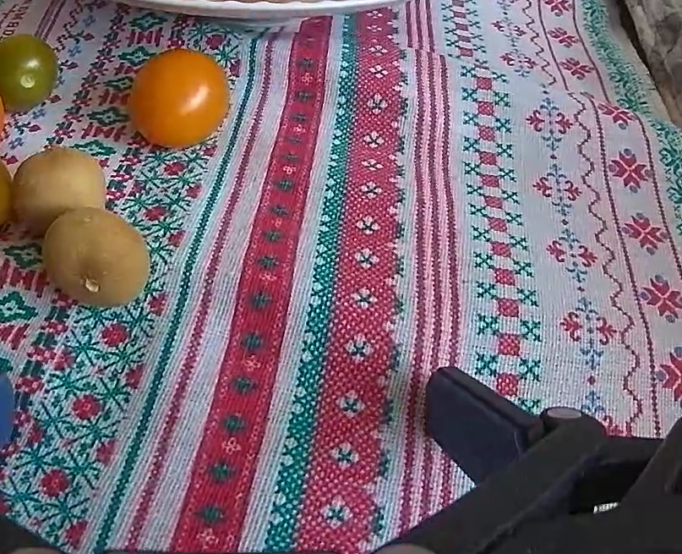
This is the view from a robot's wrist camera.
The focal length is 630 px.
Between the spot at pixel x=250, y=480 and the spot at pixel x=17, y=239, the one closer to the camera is the spot at pixel x=250, y=480.
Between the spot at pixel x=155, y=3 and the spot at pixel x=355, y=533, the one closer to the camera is the spot at pixel x=355, y=533.
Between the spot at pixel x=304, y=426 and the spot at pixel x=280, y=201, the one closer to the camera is the spot at pixel x=304, y=426.
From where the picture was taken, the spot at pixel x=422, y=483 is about 6 inches away.
